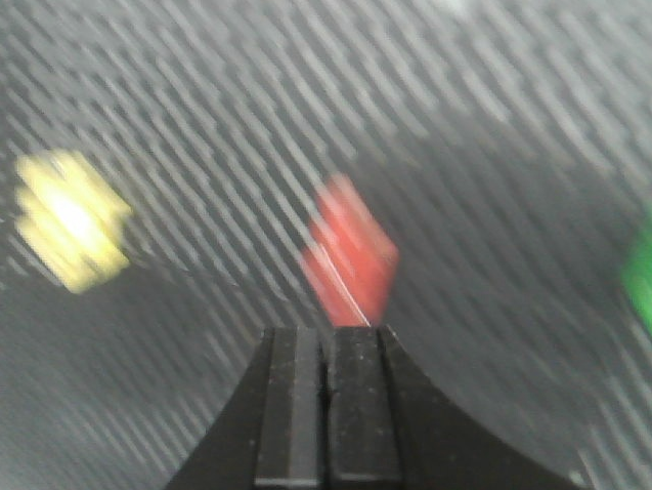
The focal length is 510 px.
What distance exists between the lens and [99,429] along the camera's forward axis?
355mm

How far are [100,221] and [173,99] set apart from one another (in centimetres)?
9.1

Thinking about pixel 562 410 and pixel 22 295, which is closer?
pixel 562 410

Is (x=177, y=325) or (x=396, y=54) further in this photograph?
(x=177, y=325)

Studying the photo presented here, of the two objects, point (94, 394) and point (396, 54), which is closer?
point (396, 54)

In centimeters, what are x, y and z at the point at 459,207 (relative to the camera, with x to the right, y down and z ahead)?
(6.6, -1.9, 25.4)

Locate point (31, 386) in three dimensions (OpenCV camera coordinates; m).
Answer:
(-0.189, 0.091, 0.332)

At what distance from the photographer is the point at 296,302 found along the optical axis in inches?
11.59

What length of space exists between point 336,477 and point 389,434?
11 millimetres

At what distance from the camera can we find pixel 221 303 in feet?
1.006

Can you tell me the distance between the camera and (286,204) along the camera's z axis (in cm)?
27.5

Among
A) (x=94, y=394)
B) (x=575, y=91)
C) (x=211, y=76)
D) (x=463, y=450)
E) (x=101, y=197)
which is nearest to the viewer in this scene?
(x=463, y=450)

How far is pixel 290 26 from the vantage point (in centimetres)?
24.6

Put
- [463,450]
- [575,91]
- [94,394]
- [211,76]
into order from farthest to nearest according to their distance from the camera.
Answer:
[94,394]
[211,76]
[575,91]
[463,450]

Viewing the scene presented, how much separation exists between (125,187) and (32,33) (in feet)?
0.305

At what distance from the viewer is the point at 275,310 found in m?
0.299

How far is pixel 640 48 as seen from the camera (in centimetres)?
21.9

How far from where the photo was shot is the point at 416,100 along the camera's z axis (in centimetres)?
24.4

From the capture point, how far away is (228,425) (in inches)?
3.06

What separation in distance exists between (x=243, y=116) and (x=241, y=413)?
210mm

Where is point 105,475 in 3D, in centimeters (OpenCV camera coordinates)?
(-15.6, 16.3, 36.9)

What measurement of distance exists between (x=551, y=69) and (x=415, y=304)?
132 millimetres

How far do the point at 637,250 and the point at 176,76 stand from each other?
245 mm
